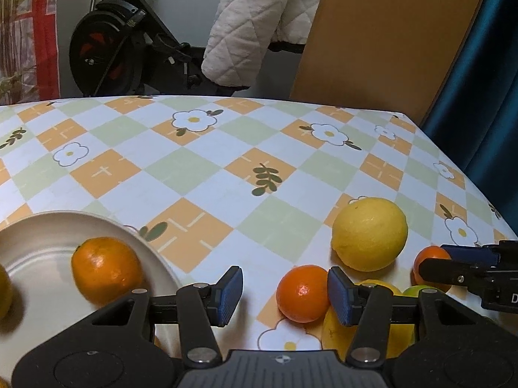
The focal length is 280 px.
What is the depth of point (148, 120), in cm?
30.0
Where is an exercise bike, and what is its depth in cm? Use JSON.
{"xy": [123, 50], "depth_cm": 82.8}
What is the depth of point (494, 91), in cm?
41.1
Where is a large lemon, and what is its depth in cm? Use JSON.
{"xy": [369, 236], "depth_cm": 18.9}
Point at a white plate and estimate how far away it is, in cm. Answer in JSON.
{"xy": [50, 248], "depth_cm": 14.7}
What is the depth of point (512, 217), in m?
0.423
